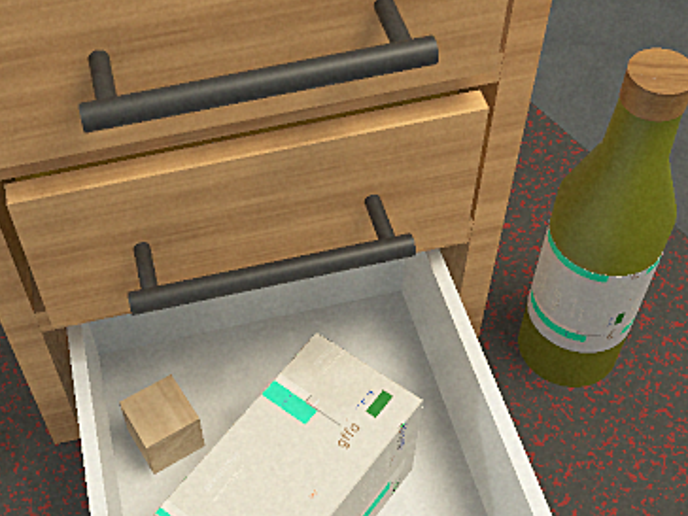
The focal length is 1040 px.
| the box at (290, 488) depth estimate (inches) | 19 |
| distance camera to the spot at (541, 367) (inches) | 25 |
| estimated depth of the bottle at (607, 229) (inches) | 21 |
